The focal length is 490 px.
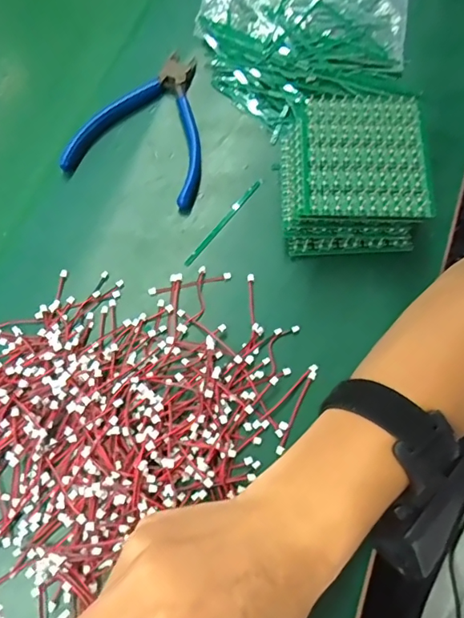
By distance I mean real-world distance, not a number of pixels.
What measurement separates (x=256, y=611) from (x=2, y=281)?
0.908ft

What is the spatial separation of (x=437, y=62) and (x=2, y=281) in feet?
1.351

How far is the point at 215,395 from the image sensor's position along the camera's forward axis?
1.002 feet

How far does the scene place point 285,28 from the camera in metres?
0.428

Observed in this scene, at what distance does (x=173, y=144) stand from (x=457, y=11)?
0.942 feet

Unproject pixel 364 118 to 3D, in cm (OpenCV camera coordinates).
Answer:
(9.0, -12.9, 33.8)

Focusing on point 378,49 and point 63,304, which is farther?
point 378,49

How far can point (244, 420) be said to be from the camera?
0.307 meters

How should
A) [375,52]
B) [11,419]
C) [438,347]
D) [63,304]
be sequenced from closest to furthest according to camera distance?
[438,347] → [11,419] → [63,304] → [375,52]

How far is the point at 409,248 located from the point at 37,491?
295 millimetres

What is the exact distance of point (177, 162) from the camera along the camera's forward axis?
385 mm

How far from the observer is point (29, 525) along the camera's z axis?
0.920 feet

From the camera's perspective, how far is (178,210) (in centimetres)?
36.9

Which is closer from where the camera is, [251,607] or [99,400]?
[251,607]

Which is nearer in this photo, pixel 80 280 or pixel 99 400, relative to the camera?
pixel 99 400

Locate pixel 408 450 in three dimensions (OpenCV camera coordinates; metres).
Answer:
(0.084, 0.067, 0.230)

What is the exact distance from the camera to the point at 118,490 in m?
0.279

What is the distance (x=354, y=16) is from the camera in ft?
1.428

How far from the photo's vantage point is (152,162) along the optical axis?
0.386 meters

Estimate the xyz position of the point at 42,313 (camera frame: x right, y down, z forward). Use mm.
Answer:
(-128, 3, 330)

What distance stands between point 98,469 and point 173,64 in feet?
1.065

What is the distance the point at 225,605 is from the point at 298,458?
0.267 ft

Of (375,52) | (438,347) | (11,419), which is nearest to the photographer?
(438,347)
